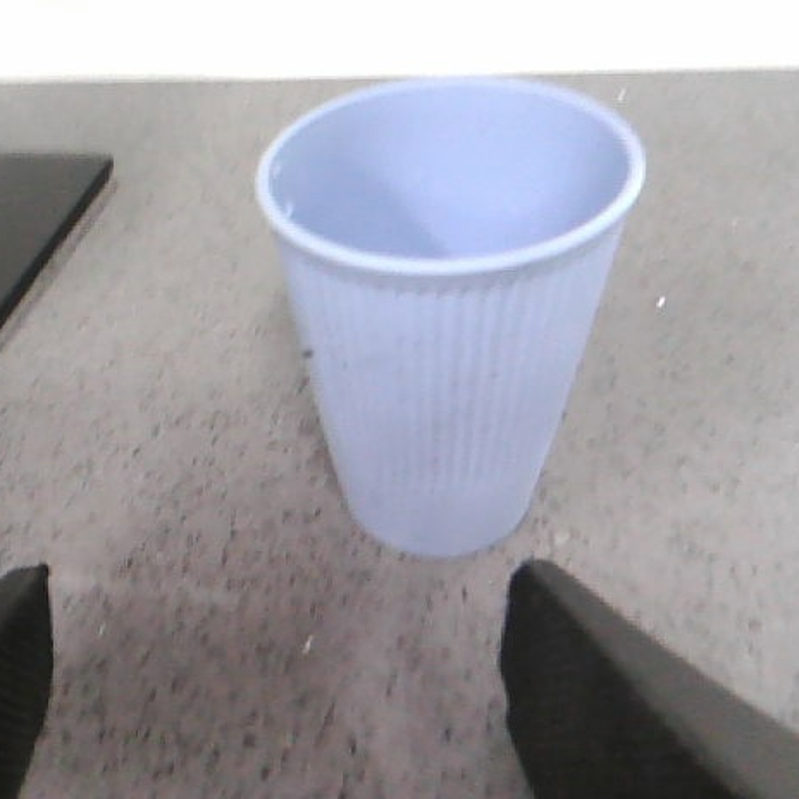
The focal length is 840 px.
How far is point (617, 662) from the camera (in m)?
0.086
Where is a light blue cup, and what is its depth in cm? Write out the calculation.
Pixel: (445, 214)
Opposite edges: (342, 488), (483, 80)
Size in the image = √((483 - 342)² + (488 - 80)²) = 432 px
Real size ≈ 11.2 cm
Depth = focal length × real size / size in the image = 840 × 11.2 / 432 = 21.8 cm
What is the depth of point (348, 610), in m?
0.227
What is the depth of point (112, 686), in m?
0.219
